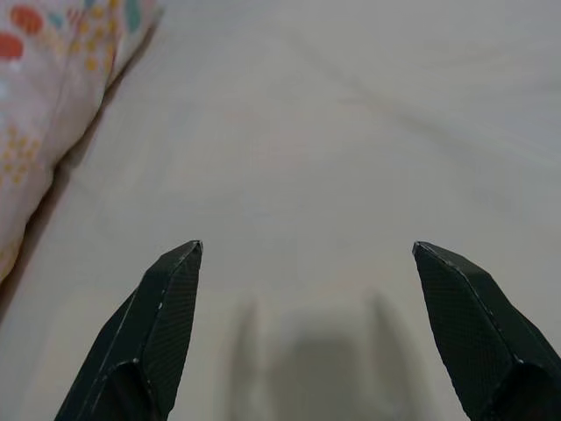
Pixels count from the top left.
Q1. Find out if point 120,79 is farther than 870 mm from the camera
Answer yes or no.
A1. no

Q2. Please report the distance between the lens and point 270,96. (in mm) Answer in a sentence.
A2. The depth is 297 mm.

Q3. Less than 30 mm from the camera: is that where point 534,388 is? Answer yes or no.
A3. no

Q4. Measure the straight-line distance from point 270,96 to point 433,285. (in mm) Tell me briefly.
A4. Straight line: 235 mm.

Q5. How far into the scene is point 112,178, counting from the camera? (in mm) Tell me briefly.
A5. 300 mm or so.

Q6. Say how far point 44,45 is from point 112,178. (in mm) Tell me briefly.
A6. Roughly 209 mm.

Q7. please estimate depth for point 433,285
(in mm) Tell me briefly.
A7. About 97 mm.

